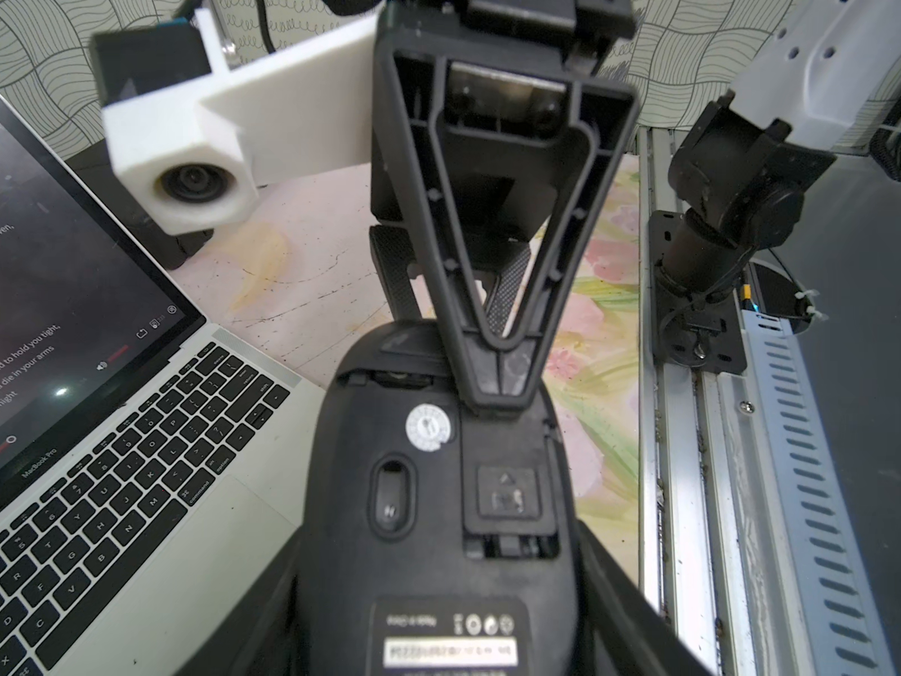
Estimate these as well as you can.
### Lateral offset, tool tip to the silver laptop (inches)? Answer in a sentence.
The left/right gap between the gripper fingers and the silver laptop measures 10.0 inches left.

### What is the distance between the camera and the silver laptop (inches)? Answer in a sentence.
Looking through the camera, the silver laptop is about 11.6 inches away.

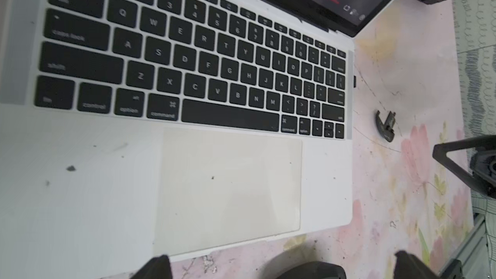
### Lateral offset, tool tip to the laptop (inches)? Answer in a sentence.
The left/right gap between the gripper fingers and the laptop measures 3.2 inches left.

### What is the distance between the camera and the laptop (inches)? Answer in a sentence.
Looking through the camera, the laptop is about 7.4 inches away.

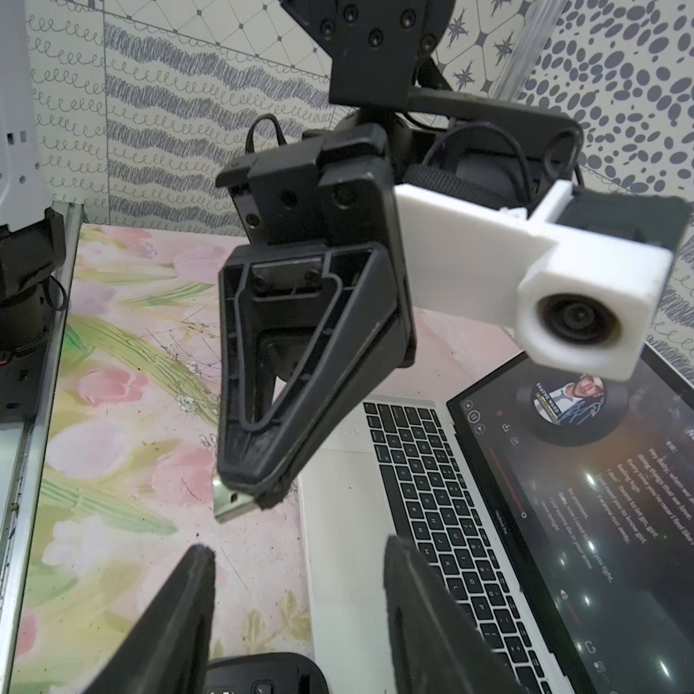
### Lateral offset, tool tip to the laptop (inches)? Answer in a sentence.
The left/right gap between the gripper fingers and the laptop measures 10.9 inches right.

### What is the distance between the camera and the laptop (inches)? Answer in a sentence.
Looking through the camera, the laptop is about 12.4 inches away.

